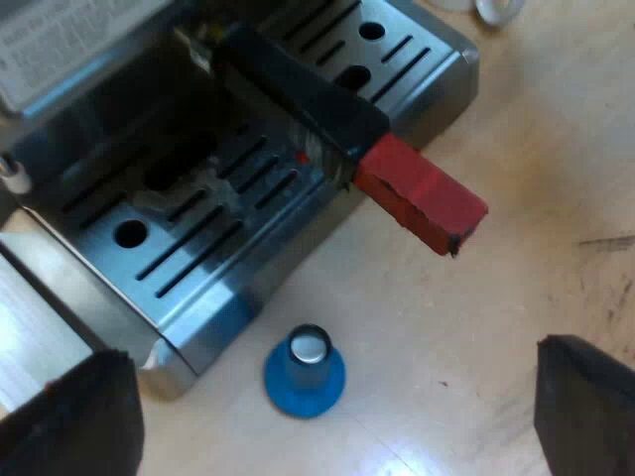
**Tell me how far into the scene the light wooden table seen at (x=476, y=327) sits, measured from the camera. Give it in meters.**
0.401m, roughly.

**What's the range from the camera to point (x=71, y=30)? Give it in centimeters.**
It's about 16.3cm away.

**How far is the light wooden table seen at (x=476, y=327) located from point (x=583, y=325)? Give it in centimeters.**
Approximately 7.3cm.

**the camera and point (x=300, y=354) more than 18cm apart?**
yep

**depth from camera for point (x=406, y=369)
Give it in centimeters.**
I'd say 38.5cm.

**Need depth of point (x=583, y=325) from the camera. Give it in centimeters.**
40.6cm or so.

